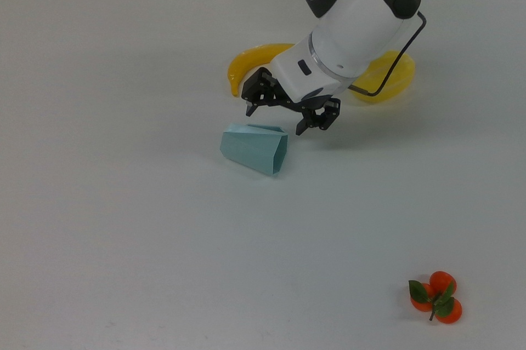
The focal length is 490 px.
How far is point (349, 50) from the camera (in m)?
0.59
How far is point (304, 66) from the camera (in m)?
0.63
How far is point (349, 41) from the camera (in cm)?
58.0
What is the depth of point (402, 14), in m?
0.55
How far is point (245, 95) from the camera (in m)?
0.75
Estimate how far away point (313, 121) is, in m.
0.79
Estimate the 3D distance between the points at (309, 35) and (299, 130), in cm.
21.9
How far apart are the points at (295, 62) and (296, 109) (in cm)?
14.9
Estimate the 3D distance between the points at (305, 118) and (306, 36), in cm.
16.3
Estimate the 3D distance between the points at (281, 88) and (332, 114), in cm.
9.5
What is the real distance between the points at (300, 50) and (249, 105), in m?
0.18
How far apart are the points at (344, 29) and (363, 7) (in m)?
0.04
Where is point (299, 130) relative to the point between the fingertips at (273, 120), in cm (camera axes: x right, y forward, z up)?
4.2, 0.5, -1.6
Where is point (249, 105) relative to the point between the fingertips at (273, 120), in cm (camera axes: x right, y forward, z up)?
-3.5, -4.4, 2.0
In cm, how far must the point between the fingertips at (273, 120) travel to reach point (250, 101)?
6.8
